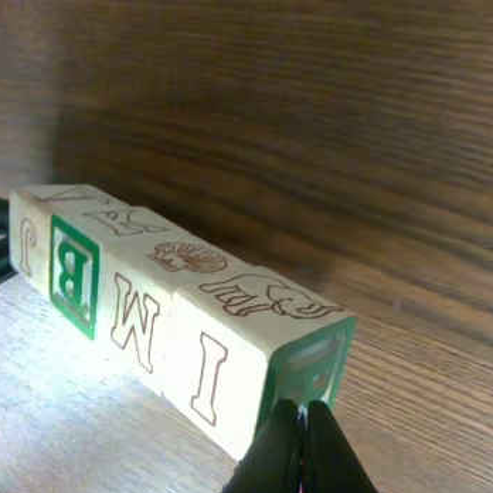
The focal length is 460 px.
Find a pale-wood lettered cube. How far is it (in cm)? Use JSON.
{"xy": [262, 335], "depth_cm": 9.4}
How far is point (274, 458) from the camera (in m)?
0.068
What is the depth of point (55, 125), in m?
0.180
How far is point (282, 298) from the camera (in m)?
0.110
